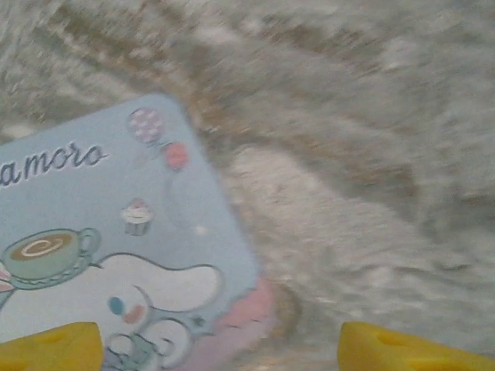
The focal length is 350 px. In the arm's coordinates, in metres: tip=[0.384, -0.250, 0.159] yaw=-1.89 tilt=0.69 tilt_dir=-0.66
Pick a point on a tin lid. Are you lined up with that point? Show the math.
Tin lid: pixel (86, 254)
Going straight down, the gripper lands at: (179, 317)
Offset right in the picture ≈ -0.041 m
Offset up in the picture ≈ 0.028 m
Picture right, in the arm's axes = (cos(yaw), sin(yaw)) = (cos(-1.89), sin(-1.89)) = (-0.314, -0.949)
Picture up, in the arm's axes = (-sin(yaw), cos(yaw)) = (0.949, -0.314)
Move = offset right · picture right + offset up · picture up = -0.041 · (-0.314, -0.949) + 0.028 · (0.949, -0.314) = (0.039, 0.030) m
Goal = tip + move = (0.384, -0.250) + (0.039, 0.030) = (0.423, -0.220) m
Length of the move = √(0.039² + 0.030²) = 0.049 m
Lined up (within 0.02 m)? 0.049 ≥ 0.02, so no
